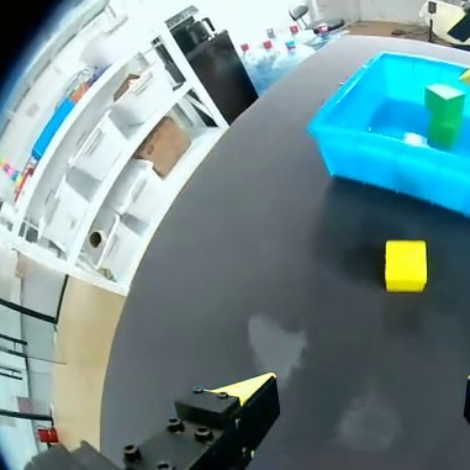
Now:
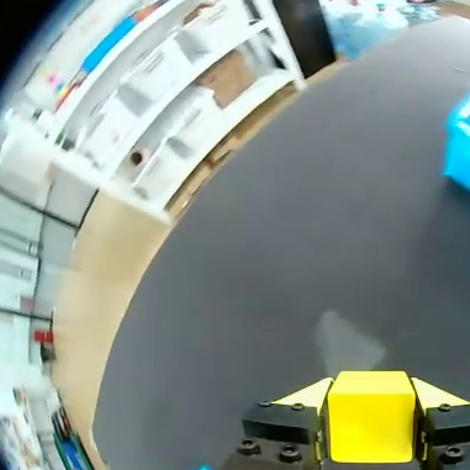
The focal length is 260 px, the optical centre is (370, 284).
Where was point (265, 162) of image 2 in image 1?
[191, 210]
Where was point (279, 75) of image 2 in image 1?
[211, 134]
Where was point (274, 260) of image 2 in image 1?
[207, 287]
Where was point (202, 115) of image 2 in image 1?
[147, 187]
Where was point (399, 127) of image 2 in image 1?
[290, 150]
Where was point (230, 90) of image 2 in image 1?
[167, 158]
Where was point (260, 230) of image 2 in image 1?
[194, 266]
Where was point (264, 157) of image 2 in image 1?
[190, 206]
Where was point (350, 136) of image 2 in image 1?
[253, 169]
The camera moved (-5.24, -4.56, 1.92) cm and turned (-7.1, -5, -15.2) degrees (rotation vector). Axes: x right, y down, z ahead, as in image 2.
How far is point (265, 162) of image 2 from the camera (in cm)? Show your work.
Same point in image 1: (191, 210)
Lens distortion: too large to triangulate
Depth: about 24.2 cm
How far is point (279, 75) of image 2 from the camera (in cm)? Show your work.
Same point in image 1: (211, 134)
Lens distortion: too large to triangulate
Depth: about 102.1 cm
